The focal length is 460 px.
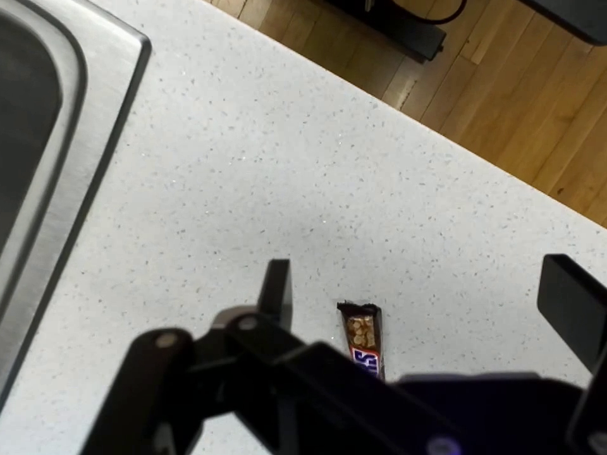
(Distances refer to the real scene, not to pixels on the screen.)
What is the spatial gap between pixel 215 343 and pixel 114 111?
29.6 centimetres

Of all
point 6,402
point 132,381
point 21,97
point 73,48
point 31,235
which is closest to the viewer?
point 132,381

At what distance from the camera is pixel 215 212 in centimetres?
37.7

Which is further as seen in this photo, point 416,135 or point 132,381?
point 416,135

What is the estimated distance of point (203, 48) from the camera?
13.68 inches

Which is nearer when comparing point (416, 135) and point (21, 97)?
point (416, 135)

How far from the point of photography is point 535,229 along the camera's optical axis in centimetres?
36.8

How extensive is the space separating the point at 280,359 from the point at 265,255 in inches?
11.37

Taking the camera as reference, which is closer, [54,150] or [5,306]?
[54,150]

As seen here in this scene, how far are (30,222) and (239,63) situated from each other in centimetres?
21.2

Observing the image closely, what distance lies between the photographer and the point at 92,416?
16.80 inches

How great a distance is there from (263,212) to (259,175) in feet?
0.10

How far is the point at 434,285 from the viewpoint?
1.258 ft

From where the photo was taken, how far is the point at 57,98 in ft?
1.20

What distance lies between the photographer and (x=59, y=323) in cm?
40.7

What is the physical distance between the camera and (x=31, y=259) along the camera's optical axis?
390 mm

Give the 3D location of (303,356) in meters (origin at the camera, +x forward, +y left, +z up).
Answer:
(0.094, 0.000, -0.026)

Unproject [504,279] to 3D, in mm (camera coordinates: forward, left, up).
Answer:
(379, -169, -44)

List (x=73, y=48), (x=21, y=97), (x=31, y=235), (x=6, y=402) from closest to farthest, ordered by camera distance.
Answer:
(x=73, y=48)
(x=31, y=235)
(x=6, y=402)
(x=21, y=97)

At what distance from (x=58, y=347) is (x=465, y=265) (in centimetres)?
35.5

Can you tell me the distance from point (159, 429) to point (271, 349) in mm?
27

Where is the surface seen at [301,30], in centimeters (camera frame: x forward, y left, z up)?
(113.2, 0.3, 48.6)

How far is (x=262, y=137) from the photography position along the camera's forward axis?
1.183 ft
